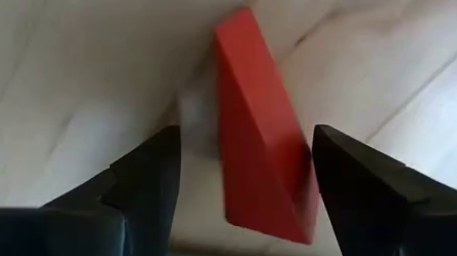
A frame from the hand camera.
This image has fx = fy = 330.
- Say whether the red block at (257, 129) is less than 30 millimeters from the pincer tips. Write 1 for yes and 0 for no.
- 1
